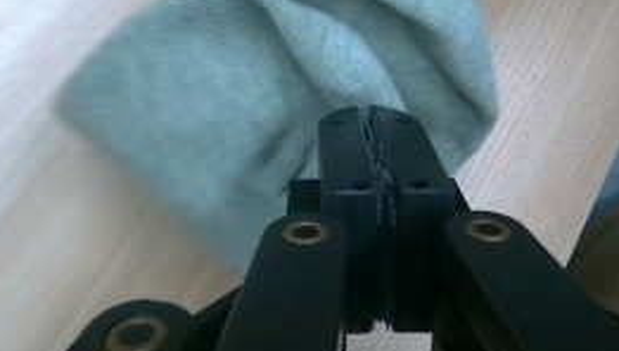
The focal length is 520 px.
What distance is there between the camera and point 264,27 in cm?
10.6

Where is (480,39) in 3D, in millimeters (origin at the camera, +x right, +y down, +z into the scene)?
(42, -34, 124)

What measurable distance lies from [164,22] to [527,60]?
10.9 centimetres

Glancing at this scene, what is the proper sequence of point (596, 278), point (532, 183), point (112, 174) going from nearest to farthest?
1. point (112, 174)
2. point (532, 183)
3. point (596, 278)

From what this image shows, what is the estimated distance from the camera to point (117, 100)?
104 mm

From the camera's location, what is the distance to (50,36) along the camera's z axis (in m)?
0.13

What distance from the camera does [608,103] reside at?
0.16m

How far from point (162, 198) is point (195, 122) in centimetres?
1.7

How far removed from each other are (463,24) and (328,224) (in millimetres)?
71

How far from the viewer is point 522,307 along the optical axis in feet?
0.19

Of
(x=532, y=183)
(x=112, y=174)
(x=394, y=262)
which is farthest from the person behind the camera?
(x=532, y=183)

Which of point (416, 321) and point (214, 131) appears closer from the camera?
point (416, 321)

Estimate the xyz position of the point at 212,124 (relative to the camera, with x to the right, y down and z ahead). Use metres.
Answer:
(-0.020, -0.010, 0.106)

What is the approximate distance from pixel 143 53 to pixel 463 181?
0.304 feet

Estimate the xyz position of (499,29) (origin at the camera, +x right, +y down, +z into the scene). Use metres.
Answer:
(0.058, -0.045, 0.154)

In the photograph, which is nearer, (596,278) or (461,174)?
(461,174)

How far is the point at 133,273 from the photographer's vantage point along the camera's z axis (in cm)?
12.8

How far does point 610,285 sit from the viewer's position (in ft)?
0.63

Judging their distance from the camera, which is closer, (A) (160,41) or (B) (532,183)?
(A) (160,41)

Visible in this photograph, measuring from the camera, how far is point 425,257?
80 mm

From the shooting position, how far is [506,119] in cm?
15.1

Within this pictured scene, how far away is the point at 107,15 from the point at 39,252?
6.1 centimetres

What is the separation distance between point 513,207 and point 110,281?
0.365 feet
